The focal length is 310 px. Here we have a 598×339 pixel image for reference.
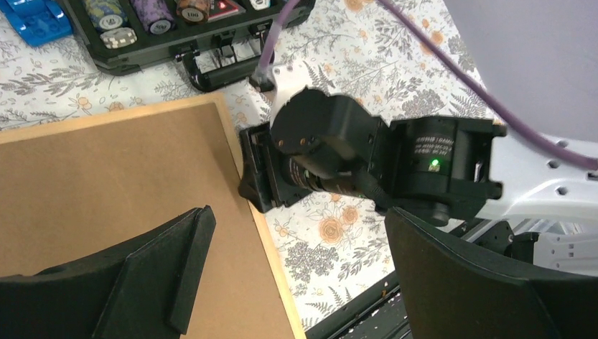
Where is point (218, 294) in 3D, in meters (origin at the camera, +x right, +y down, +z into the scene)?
(-0.103, 0.161, 0.394)

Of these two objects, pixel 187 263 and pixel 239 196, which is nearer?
pixel 187 263

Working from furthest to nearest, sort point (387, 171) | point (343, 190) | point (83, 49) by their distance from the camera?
point (83, 49)
point (343, 190)
point (387, 171)

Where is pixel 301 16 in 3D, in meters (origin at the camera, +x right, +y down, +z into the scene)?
(0.005, -0.251, 0.507)

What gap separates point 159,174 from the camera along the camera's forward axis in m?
0.41

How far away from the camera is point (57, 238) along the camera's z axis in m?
0.36

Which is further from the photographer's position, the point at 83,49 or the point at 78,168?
the point at 83,49

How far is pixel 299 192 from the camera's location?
360 mm

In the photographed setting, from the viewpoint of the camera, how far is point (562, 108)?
0.64 meters

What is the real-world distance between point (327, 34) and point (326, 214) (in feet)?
1.05

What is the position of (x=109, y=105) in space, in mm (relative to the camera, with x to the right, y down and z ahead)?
(-250, -85, 407)

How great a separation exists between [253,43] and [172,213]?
0.28m

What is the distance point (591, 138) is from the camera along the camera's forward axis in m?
0.62

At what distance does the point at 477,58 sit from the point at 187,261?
32.48 inches

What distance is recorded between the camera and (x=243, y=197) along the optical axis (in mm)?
415

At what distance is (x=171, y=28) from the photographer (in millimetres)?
407

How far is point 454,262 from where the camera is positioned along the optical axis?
3.24 inches

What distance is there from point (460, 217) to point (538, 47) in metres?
0.61

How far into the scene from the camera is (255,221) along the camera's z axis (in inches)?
16.92

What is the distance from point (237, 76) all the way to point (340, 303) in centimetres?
37.2

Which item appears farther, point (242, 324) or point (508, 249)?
point (508, 249)

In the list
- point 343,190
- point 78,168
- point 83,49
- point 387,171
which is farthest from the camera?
point 83,49

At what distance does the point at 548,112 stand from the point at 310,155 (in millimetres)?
699
